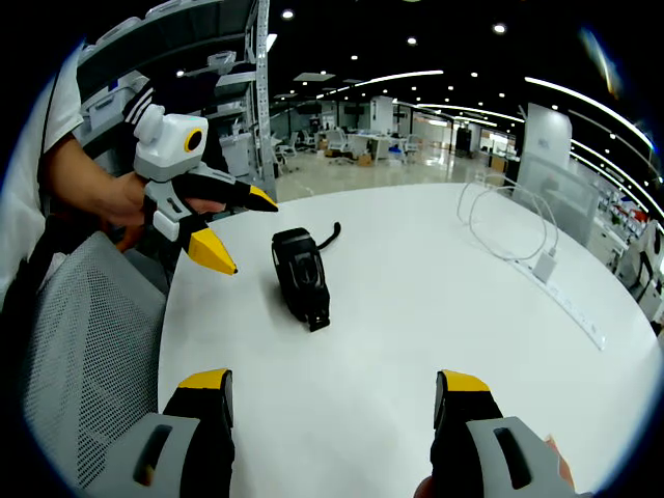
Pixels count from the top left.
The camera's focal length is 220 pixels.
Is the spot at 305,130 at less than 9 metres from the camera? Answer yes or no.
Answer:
yes
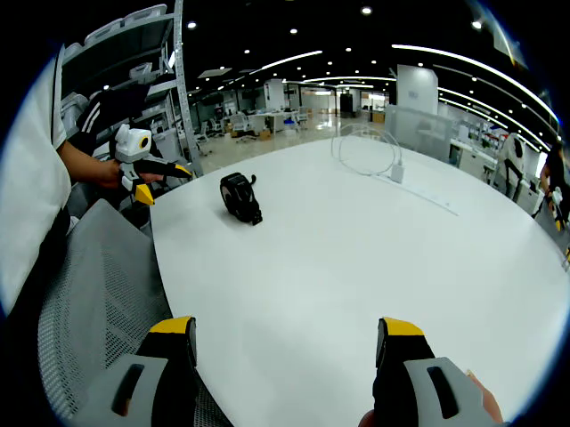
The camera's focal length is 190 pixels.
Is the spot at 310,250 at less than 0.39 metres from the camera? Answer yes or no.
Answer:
yes
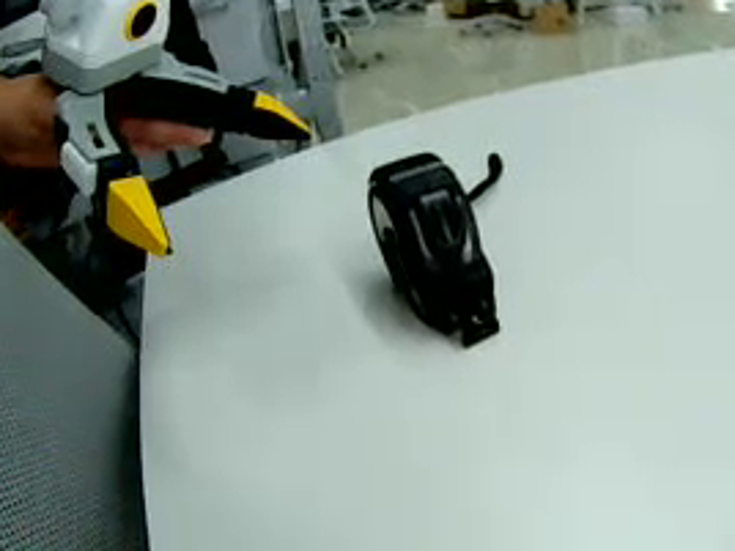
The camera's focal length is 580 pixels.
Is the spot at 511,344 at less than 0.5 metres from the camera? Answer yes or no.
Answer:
yes
